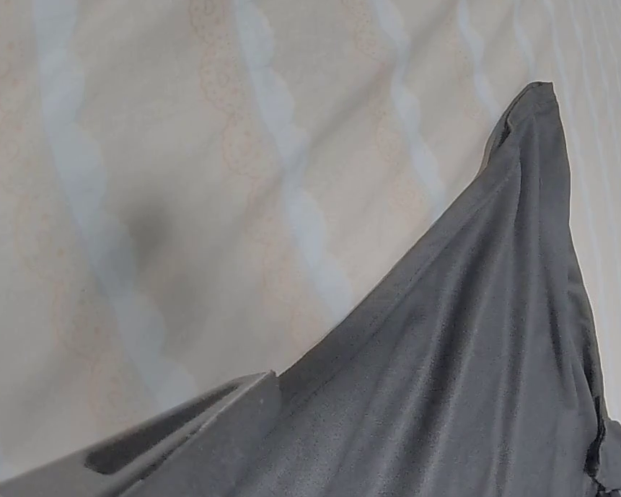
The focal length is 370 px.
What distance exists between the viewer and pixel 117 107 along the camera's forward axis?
0.397ft

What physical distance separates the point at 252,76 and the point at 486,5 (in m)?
0.189

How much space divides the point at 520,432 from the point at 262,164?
268 millimetres

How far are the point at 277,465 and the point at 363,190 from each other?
12.5cm

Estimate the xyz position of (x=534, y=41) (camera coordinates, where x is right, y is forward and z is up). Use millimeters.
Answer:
(178, 245, 176)

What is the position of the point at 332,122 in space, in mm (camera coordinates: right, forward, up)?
(8, 162, 55)

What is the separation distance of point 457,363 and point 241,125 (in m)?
0.168

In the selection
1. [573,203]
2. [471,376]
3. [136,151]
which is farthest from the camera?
[573,203]

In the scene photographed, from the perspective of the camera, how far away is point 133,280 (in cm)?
13.0

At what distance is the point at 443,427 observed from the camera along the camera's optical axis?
0.196 metres

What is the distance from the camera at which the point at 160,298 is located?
0.441 ft

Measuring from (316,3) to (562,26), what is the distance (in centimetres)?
30.0

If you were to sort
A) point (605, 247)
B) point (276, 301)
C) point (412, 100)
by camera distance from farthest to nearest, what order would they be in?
point (605, 247), point (412, 100), point (276, 301)

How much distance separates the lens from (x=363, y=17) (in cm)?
16.4

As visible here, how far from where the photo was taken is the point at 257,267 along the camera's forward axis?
0.151m

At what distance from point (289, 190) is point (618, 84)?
53.1cm

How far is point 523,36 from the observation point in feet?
0.775

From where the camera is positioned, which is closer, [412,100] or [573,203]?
[412,100]

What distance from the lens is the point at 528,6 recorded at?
0.239 meters

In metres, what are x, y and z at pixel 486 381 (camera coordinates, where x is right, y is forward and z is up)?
(0.108, 0.221, -0.091)

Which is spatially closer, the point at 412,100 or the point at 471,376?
the point at 412,100

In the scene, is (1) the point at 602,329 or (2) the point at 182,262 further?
(1) the point at 602,329

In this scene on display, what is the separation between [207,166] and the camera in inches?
5.46
